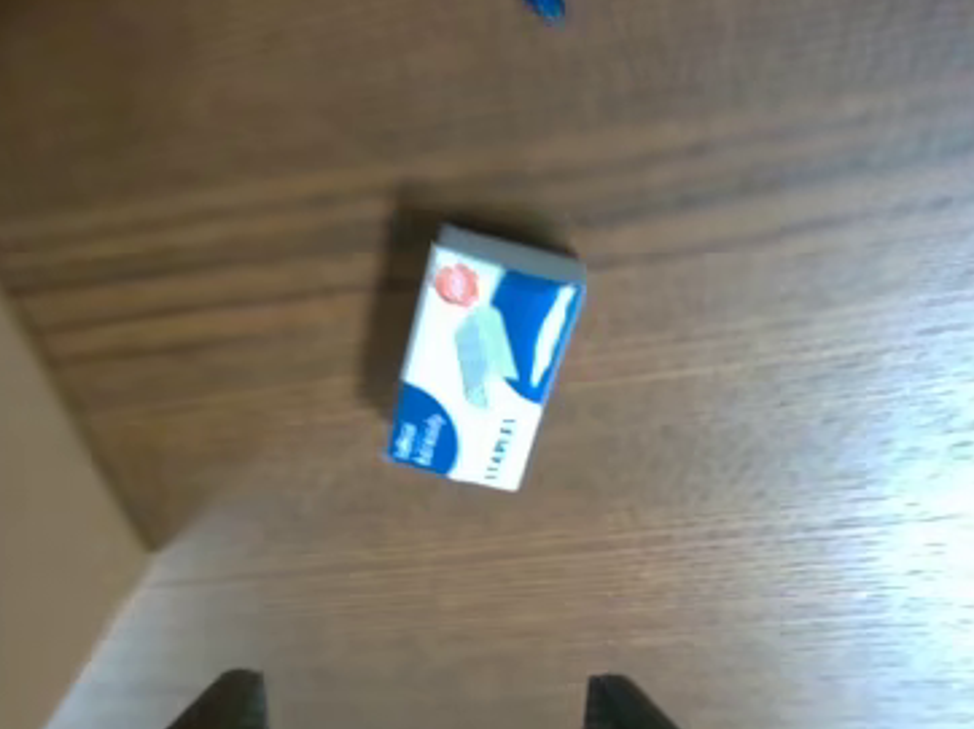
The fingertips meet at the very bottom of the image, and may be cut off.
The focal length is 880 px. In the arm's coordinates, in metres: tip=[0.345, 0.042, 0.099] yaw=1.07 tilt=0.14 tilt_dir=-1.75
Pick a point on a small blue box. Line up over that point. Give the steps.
Small blue box: pixel (504, 289)
Where the gripper would land: (489, 357)
Error right in the picture: about 0.002 m
Error up in the picture: about 0.015 m
Picture right, in the arm's axes = (cos(yaw), sin(yaw)) = (cos(1.07), sin(1.07)) = (0.480, 0.877)
Picture up, in the arm's axes = (-sin(yaw), cos(yaw)) = (-0.877, 0.480)
Move = error right * picture right + error up * picture up = 0.002 * (0.480, 0.877) + 0.015 * (-0.877, 0.480) = (-0.012, 0.009) m
New position = tip + move = (0.345, 0.042) + (-0.012, 0.009) = (0.333, 0.051) m
Distance to move = sqrt((-0.012)^2 + 0.009^2) = 0.015 m
Lined up before the move (within 0.02 m)? 0.015 < 0.02, so yes
